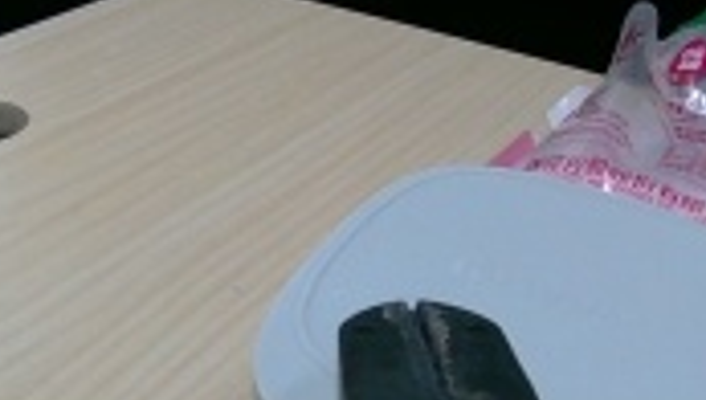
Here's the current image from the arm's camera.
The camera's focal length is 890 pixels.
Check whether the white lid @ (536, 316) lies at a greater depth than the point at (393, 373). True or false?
True

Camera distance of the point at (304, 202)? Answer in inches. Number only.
15.4

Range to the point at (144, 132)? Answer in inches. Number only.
17.3

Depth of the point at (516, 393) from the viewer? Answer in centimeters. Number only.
8.4

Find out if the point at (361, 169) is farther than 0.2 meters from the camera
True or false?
True

